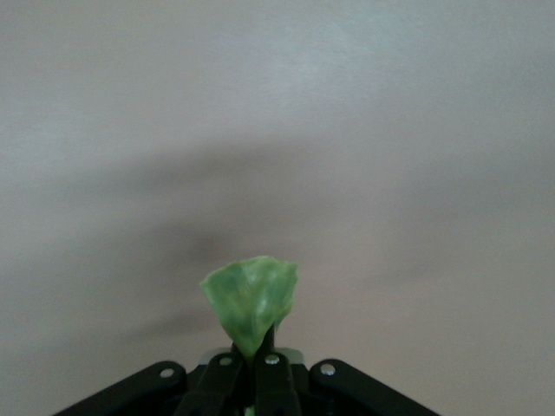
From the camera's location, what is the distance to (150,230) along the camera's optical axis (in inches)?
12.18

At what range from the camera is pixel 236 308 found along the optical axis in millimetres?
134

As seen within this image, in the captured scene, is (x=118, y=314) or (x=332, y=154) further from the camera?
(x=118, y=314)

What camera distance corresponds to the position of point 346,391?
98mm

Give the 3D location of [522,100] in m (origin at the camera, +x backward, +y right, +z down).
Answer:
(-0.284, 0.208, -0.094)

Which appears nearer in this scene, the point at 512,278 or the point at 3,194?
the point at 3,194

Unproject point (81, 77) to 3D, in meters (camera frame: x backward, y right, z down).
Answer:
(-0.269, -0.161, -0.107)

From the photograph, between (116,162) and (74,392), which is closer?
(116,162)

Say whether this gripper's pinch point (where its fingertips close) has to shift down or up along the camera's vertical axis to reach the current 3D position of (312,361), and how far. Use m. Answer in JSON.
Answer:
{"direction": "down", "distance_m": 0.102}

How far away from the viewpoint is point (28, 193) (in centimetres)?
29.6

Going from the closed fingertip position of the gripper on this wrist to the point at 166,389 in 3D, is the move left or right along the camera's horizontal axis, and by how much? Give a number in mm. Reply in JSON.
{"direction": "left", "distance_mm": 24}

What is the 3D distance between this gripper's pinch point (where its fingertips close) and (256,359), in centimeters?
4.3

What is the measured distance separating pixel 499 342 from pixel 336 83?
32.0cm

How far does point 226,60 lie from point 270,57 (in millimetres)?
36

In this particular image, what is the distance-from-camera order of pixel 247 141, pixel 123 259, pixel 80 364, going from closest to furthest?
1. pixel 247 141
2. pixel 123 259
3. pixel 80 364

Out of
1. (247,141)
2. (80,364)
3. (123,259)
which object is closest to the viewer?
(247,141)

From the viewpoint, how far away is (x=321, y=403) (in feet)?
0.35

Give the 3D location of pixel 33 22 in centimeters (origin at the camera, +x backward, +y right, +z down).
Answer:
(-25.8, -19.0, -14.4)

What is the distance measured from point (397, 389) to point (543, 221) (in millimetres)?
229

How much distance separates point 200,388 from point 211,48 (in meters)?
0.25

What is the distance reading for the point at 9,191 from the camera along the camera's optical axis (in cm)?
29.5

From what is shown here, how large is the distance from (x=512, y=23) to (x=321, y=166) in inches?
7.45

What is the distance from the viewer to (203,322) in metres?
0.34

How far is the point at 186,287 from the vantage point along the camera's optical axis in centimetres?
32.6

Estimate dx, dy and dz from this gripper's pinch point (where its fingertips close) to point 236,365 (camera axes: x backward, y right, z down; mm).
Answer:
(49, -4, -6)

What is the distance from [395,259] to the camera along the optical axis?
32.5cm

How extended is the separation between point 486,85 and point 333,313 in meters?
0.25
